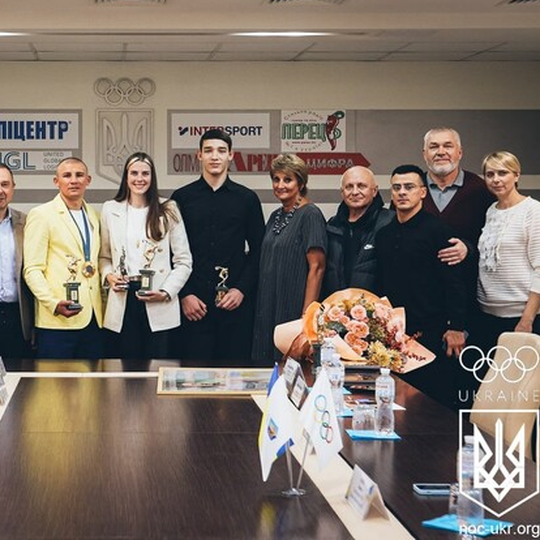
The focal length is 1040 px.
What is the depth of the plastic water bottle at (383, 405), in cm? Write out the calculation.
Edge pixels: (385, 367), (383, 434)
True size ≈ 21.0 cm
Size in the image = √((385 − 383)² + (434 − 367)²) = 67 px
Distance from the camera = focal length × true size / size in the image = 1040 × 21.0 / 67 = 326.0 cm
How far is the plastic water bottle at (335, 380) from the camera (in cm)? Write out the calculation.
Edge pixels: (329, 357), (342, 416)
True size ≈ 22.1 cm
Size in the image = √((342 − 329)² + (416 − 357)²) = 60 px
Distance from the camera = focal length × true size / size in the image = 1040 × 22.1 / 60 = 383.1 cm
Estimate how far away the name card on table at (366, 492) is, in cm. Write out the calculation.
Edge pixels: (352, 472), (389, 518)
True size ≈ 14.0 cm
Size in the image = √((389 − 352)² + (518 − 472)²) = 59 px
Distance from the camera = focal length × true size / size in the image = 1040 × 14.0 / 59 = 246.8 cm
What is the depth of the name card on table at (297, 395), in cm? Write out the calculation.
Edge pixels: (299, 376), (299, 409)
True size ≈ 12.3 cm
Size in the image = 409 − 376 = 33 px
Distance from the camera = focal length × true size / size in the image = 1040 × 12.3 / 33 = 387.6 cm
